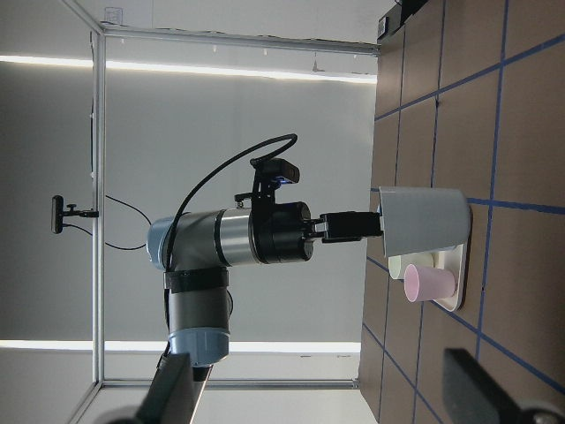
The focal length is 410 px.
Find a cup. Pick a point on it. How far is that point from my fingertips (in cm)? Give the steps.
Where the fingertips would meet: at (314, 359), depth ≈ 16.0 cm
Cup: at (426, 283), depth ≈ 81.1 cm
Forward = object depth - fingertip depth = 81.1 - 16.0 = 65.1 cm
Right of the fingertips ≈ 27.0 cm
Down from the fingertips ≈ 8.3 cm
Straight-line distance = sqrt(forward^2 + right^2 + down^2) = sqrt(65.1^2 + 27.0^2 + 8.3^2) = 71.0 cm
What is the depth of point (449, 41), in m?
0.895
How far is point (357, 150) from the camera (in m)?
2.043
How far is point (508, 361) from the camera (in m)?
0.661
